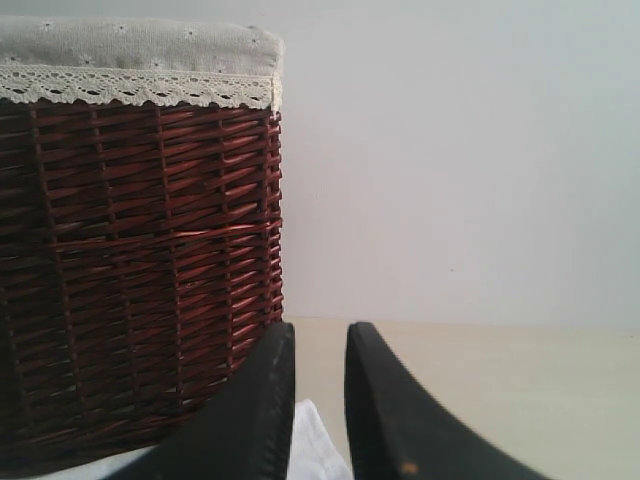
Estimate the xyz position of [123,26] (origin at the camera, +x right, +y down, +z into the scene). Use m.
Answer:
(-0.118, -0.117, 0.303)

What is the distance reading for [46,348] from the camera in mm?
346

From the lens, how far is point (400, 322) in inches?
25.79

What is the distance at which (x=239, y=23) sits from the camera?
0.542 metres

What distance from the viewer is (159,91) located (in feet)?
1.036

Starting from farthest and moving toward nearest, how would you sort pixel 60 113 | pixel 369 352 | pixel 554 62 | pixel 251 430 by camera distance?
1. pixel 554 62
2. pixel 60 113
3. pixel 369 352
4. pixel 251 430

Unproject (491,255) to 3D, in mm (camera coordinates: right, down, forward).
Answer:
(215, 46, 614)

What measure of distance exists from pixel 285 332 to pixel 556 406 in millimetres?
468

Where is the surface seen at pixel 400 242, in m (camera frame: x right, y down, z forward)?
(0.104, 0.031, 0.618)

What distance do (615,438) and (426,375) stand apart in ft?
0.578

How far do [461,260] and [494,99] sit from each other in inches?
7.79

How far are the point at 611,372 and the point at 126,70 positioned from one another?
0.556 meters

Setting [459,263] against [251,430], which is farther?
[459,263]

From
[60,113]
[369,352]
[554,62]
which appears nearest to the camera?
[369,352]

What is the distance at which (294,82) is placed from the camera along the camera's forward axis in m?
0.560

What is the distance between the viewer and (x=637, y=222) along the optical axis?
58.2 cm

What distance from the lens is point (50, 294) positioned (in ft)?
1.098

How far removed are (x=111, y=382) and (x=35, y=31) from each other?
0.243 metres

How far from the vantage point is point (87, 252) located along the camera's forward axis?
333 millimetres

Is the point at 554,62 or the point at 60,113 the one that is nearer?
the point at 60,113

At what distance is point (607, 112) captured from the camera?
54.4cm

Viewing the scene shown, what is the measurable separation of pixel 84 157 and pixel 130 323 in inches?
4.86

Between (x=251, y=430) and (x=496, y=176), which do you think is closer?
(x=251, y=430)
